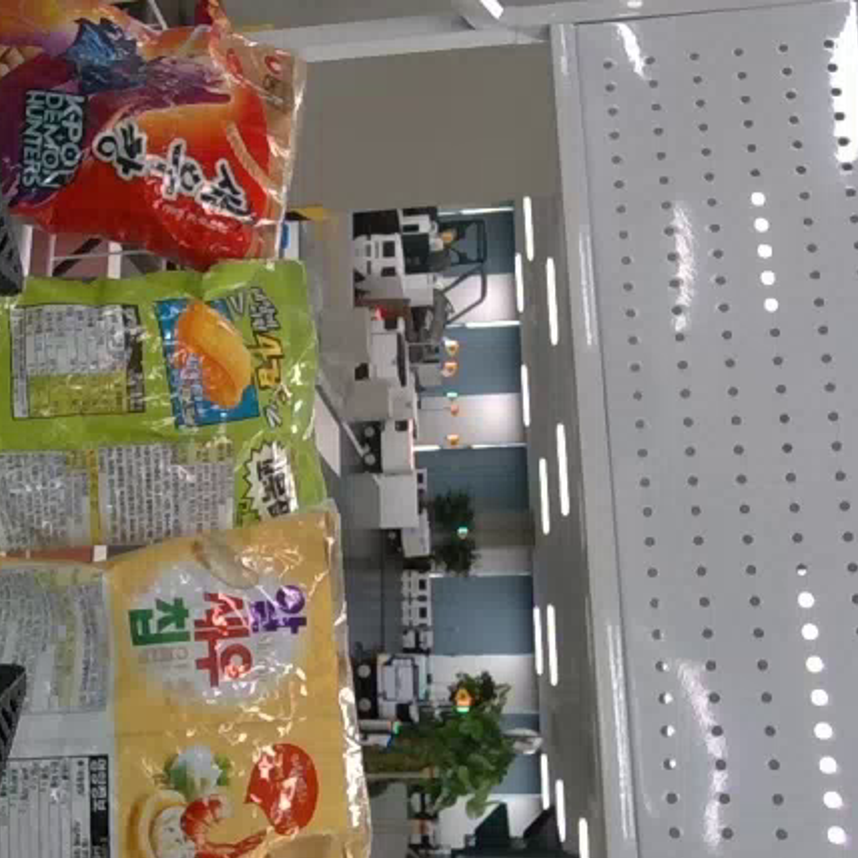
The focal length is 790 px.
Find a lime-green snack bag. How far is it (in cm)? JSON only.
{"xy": [137, 409], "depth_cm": 40.9}
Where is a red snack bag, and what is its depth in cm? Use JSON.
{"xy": [137, 135], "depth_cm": 41.4}
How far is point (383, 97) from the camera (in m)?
1.986
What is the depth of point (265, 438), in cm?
44.1
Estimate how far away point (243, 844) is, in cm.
37.5
